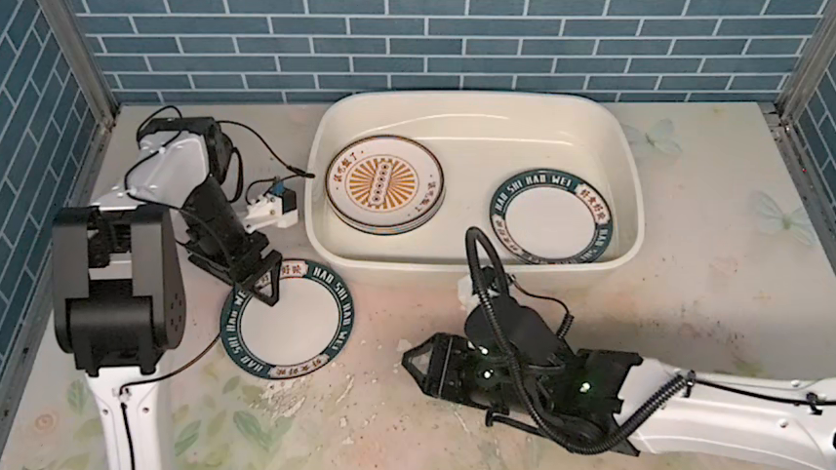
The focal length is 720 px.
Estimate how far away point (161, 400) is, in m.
0.620
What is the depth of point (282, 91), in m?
1.260
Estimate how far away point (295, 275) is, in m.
1.010
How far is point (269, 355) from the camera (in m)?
0.937
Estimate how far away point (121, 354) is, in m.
0.629
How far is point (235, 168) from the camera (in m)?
0.939
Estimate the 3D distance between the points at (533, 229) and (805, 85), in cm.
59.0
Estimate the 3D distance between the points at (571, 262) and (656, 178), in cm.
25.6
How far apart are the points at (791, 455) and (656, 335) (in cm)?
47.9
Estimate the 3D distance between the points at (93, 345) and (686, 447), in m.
0.486
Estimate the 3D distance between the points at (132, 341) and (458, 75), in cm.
76.8
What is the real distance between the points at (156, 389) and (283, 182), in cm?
38.7
